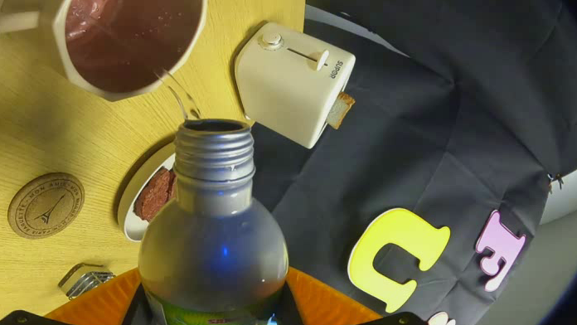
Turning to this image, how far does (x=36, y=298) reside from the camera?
0.211 meters

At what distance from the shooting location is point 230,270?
87 mm

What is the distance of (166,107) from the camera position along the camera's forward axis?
289 millimetres

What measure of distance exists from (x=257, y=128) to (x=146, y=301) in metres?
0.655

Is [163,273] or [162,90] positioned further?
[162,90]

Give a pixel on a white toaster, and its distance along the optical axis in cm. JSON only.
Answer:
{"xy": [292, 80], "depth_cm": 36.2}

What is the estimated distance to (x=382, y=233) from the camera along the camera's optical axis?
690 millimetres

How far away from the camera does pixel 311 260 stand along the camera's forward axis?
654mm

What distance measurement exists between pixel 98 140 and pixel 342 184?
607 mm

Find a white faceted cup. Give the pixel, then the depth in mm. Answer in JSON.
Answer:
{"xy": [112, 15], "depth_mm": 123}

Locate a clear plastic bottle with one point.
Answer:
(211, 244)

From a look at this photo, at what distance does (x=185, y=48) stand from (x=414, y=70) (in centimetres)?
96.5

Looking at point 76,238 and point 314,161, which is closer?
point 76,238

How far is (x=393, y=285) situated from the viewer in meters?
0.653

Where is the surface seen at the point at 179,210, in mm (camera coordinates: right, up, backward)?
(-39, -20, -91)

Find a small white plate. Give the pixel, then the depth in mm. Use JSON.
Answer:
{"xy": [134, 225], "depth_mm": 335}

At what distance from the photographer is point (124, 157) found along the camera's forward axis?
0.874 ft

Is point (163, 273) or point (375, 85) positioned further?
point (375, 85)

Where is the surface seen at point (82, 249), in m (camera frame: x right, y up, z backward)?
(-0.269, -0.140, -0.271)

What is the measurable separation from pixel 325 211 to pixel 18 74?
2.240ft

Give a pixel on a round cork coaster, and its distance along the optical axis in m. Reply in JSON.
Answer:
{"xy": [46, 205], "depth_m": 0.179}

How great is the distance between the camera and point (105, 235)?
309 millimetres
